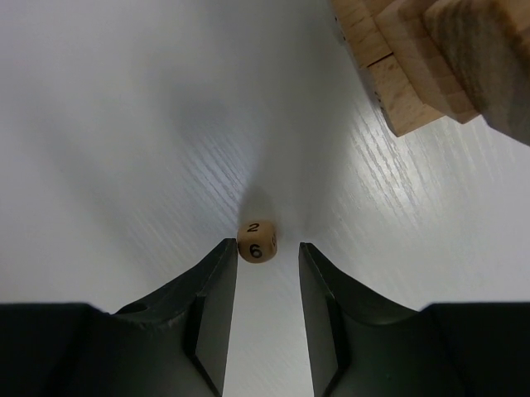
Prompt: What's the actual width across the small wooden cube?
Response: It measures about 0.6 inches.

